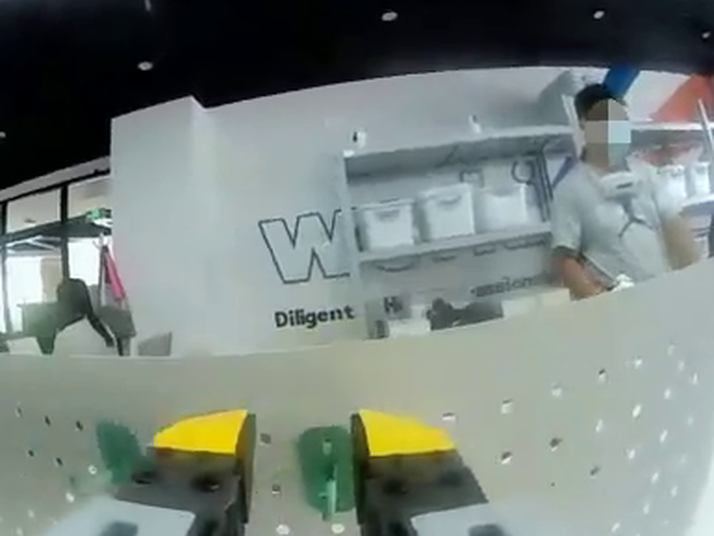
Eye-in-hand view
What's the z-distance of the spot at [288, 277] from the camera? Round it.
It's about 2.7 m away.
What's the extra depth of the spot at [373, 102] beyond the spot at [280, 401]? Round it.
2.6 m, approximately.
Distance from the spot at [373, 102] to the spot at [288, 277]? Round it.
Close to 1.4 m.
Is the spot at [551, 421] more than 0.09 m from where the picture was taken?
yep
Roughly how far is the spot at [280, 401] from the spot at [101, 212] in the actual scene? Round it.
Straight line: 4.0 m.
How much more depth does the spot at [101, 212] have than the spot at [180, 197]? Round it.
By about 0.8 m.
